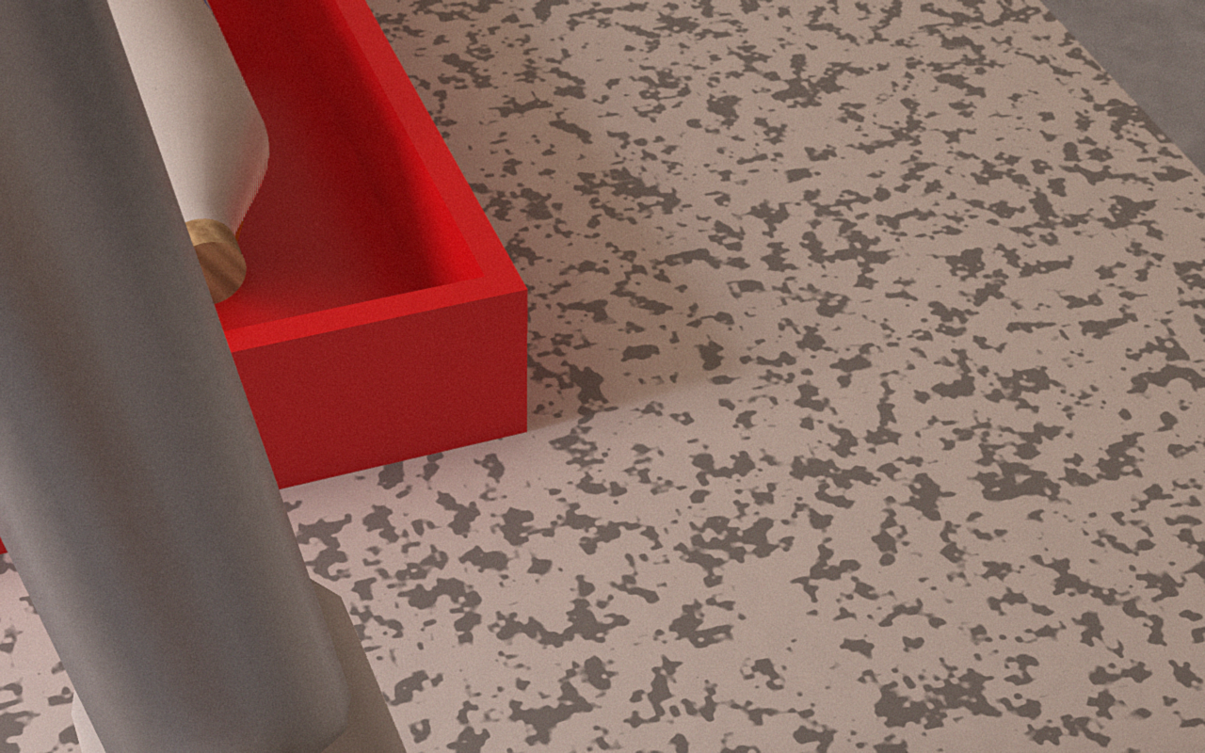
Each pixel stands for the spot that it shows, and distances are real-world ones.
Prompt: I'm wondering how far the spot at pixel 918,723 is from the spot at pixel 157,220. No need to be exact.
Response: 16 in

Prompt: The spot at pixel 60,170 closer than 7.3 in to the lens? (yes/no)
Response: no

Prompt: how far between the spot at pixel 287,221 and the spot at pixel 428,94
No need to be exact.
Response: 5 in

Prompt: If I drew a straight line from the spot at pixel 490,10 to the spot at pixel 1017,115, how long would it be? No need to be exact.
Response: 11 in

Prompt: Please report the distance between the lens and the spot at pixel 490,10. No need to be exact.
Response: 46 in

